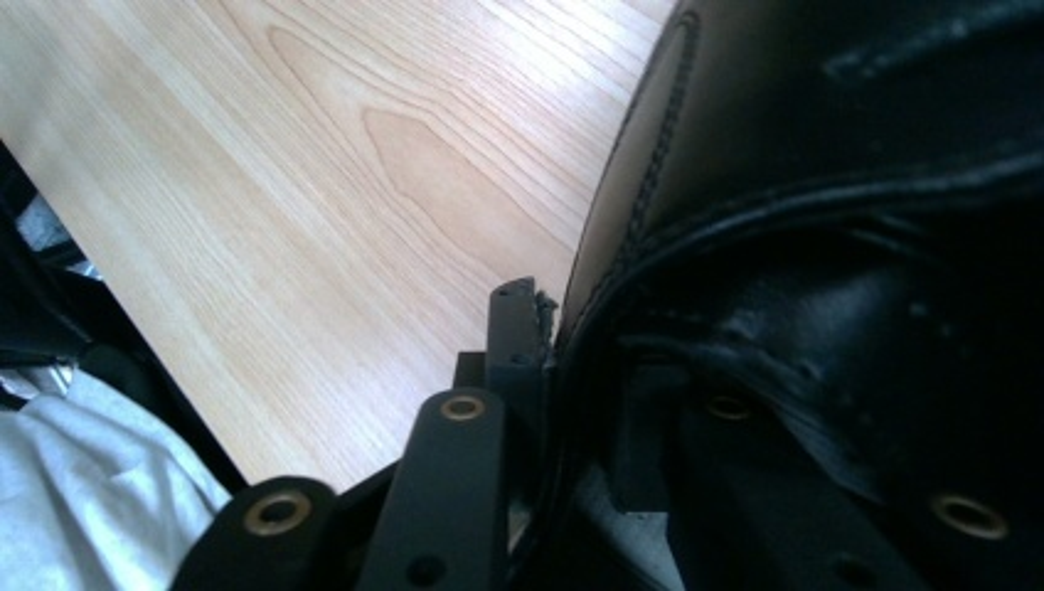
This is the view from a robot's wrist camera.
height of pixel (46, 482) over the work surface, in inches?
0.8 inches
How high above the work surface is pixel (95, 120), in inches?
0.0 inches
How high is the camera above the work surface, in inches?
5.9 inches
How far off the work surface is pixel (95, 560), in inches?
0.9 inches
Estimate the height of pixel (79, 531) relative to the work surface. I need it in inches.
0.9 inches
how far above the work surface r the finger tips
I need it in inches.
1.6 inches
